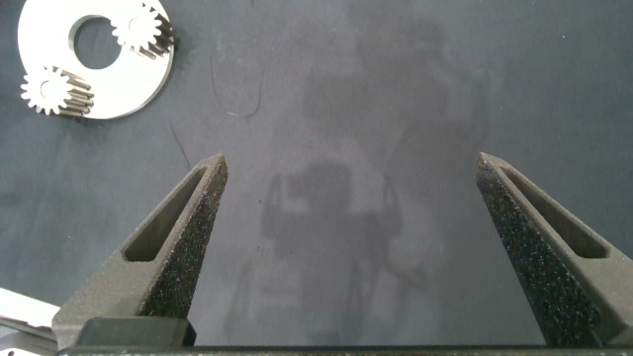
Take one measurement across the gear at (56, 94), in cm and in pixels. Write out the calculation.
Physical size ≈ 3.9 cm
Edges: (55, 113), (58, 68)
Size in the image = √((58 − 55)² + (113 − 68)²) = 45 px
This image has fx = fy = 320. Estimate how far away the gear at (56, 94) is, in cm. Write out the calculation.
Distance = focal length × physical size ÷ size in the image = 320 × 3.9 ÷ 45 = 27.7 cm
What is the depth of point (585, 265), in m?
0.074
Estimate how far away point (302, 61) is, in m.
0.302
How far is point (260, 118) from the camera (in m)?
0.304
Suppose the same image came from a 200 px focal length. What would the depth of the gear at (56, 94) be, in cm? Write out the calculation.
Distance = focal length × physical size ÷ size in the image = 200 × 3.9 ÷ 45 = 17.3 cm
